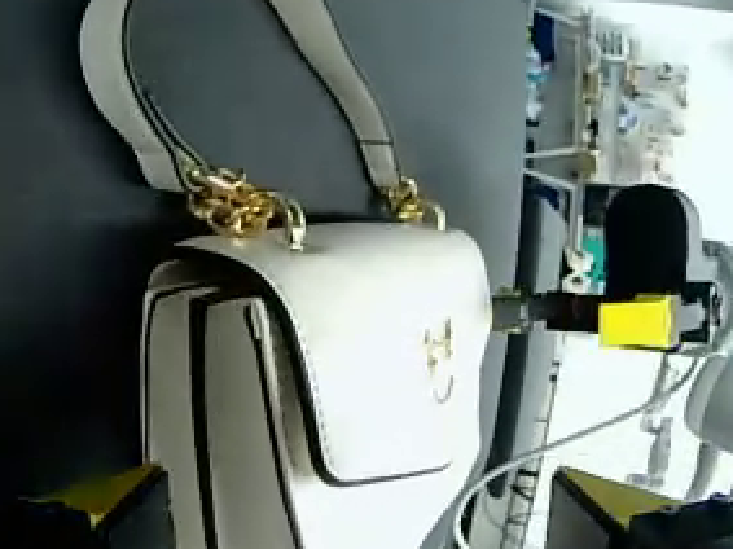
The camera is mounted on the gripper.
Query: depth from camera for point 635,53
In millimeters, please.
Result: 4705 mm.
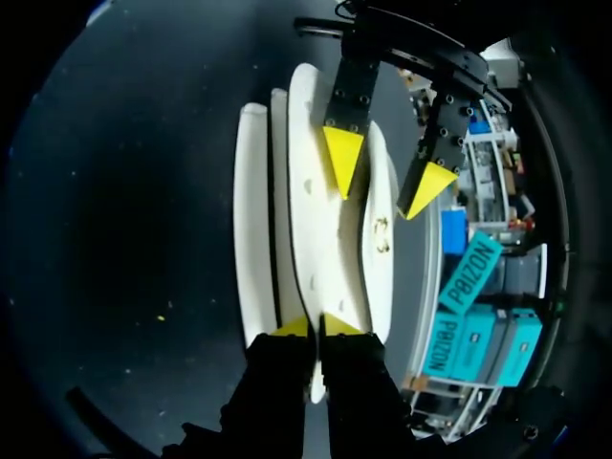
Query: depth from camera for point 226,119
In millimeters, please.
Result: 110 mm.
